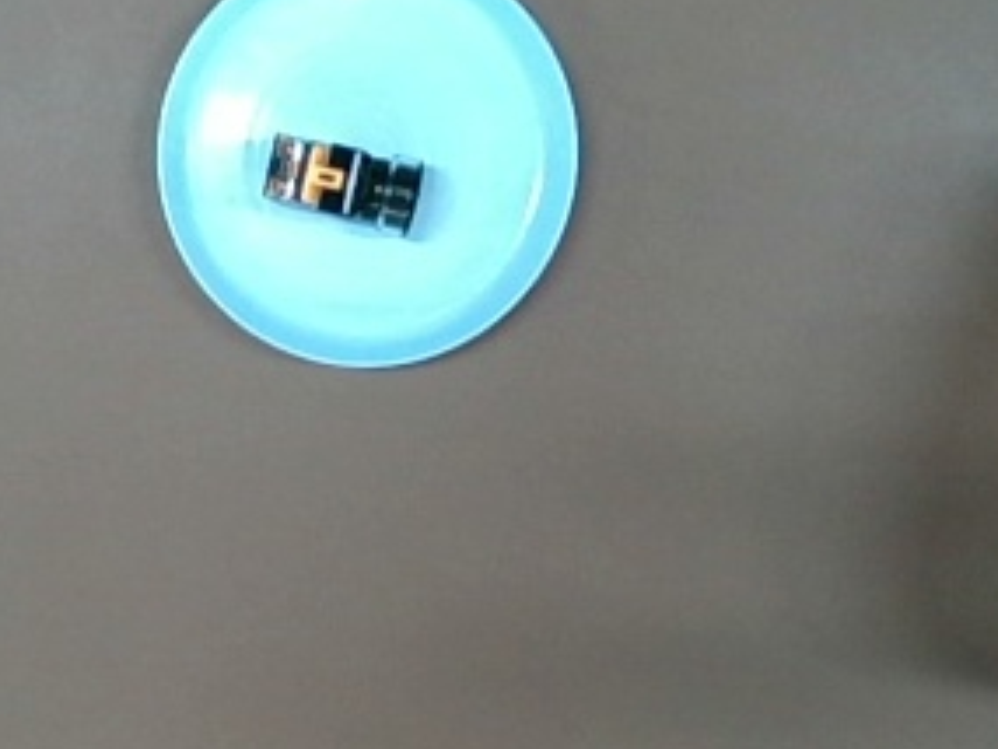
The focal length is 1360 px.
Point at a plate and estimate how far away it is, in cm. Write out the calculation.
Location: (379, 47)
Opposite edges: (159, 154), (576, 154)
Span in pixels = 576 − 159 = 417 px
Real span ≈ 18.5 cm
Depth = focal length × real span ÷ span in pixels = 1360 × 18.5 ÷ 417 = 60.3 cm
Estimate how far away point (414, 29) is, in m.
0.597
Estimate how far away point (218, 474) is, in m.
0.640
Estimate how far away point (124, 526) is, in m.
0.646
